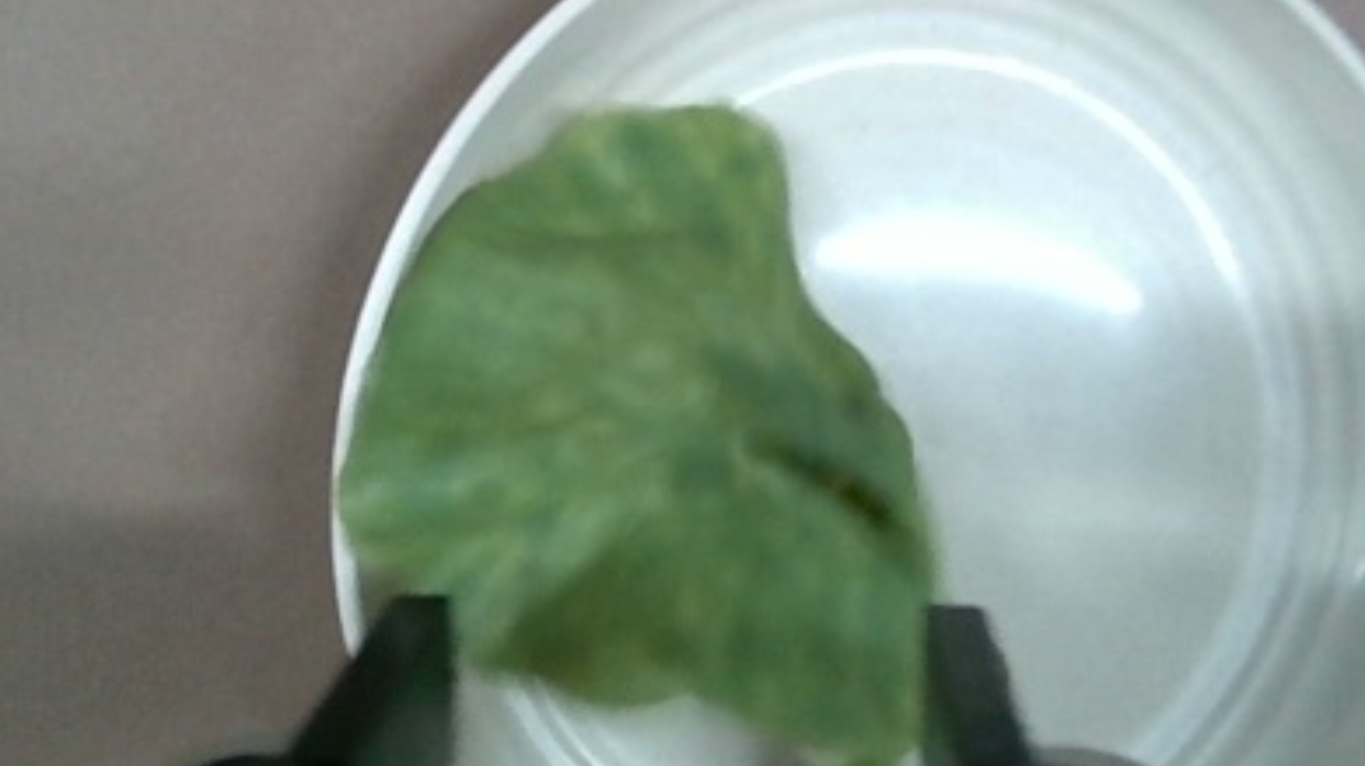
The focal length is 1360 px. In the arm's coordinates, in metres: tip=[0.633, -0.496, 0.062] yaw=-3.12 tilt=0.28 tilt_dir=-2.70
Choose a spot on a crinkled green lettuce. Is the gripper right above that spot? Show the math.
Crinkled green lettuce: at (635, 459)
Spot straight below the gripper: (645, 639)
Gap right in the image ~ -0.001 m
Gap up in the image ~ 0.026 m
Image right, in the arm's axes = (cos(yaw), sin(yaw)) = (cos(-3.12), sin(-3.12)) = (-1.000, -0.022)
Image up, in the arm's axes = (-sin(yaw), cos(yaw)) = (0.022, -1.000)
Move = gap right * image right + gap up * image up = -0.001 * (-1.000, -0.022) + 0.026 * (0.022, -1.000) = (0.002, -0.026) m
New position = tip + move = (0.633, -0.496) + (0.002, -0.026) = (0.635, -0.522) m
Distance to move = sqrt(0.002**2 + (-0.026)**2) = 0.026 m
Lined up (within 0.02 m)? 0.026 >= 0.02, so no
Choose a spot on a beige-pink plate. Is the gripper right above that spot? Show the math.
Beige-pink plate: at (1216, 358)
Spot straight below the gripper: (645, 639)
Gap right in the image ~ 0.109 m
Gap up in the image ~ 0.034 m
Image right, in the arm's axes = (cos(yaw), sin(yaw)) = (cos(-3.12), sin(-3.12)) = (-1.000, -0.022)
Image up, in the arm's axes = (-sin(yaw), cos(yaw)) = (0.022, -1.000)
Move = gap right * image right + gap up * image up = 0.109 * (-1.000, -0.022) + 0.034 * (0.022, -1.000) = (-0.108, -0.036) m
New position = tip + move = (0.633, -0.496) + (-0.108, -0.036) = (0.525, -0.532) m
Distance to move = sqrt((-0.108)**2 + (-0.036)**2) = 0.114 m
Lined up (within 0.02 m)? 0.114 >= 0.02, so no
